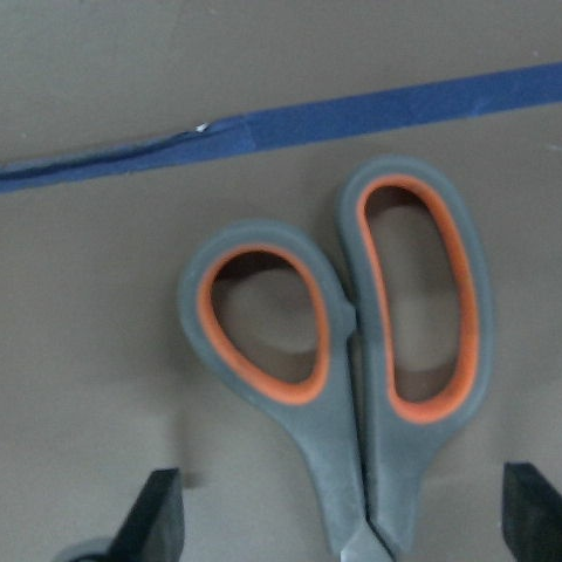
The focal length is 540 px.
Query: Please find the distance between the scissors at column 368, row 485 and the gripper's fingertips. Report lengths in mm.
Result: 16 mm
